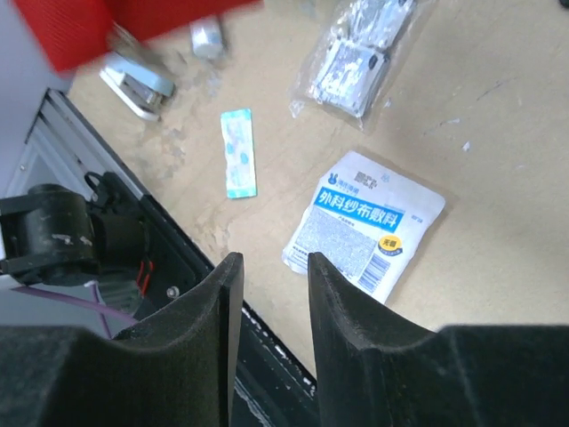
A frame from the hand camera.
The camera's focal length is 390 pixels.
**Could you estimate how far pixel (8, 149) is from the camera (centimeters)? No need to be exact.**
around 58 cm

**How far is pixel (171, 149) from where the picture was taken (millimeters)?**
around 441 mm

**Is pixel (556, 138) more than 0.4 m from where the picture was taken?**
no

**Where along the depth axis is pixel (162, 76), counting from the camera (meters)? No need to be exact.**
around 0.42 m

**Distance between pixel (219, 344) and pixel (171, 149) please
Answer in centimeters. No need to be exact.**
around 39 cm

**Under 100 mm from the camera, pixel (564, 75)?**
no

